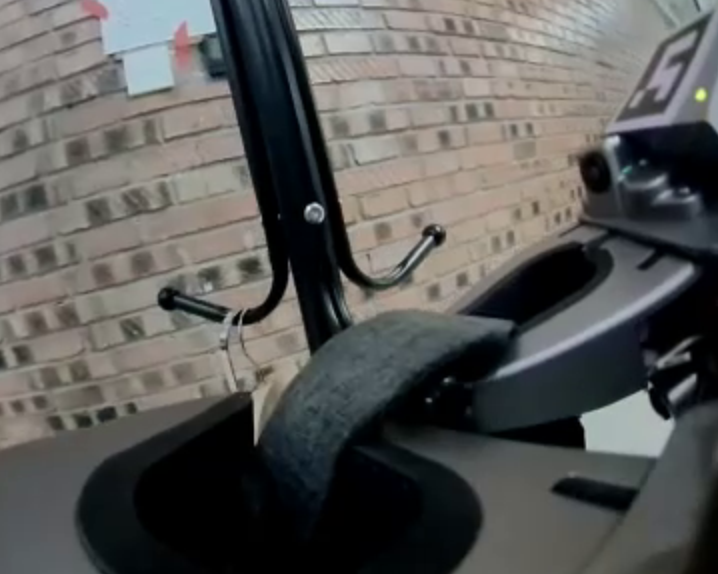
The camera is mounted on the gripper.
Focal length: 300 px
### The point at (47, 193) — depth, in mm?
332 mm or so.

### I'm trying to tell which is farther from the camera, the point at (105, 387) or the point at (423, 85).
That would be the point at (423, 85).

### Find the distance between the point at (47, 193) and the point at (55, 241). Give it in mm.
93 mm or so.

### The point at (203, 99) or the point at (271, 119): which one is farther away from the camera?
The point at (203, 99) is farther.

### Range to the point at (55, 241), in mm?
Roughly 358 mm.

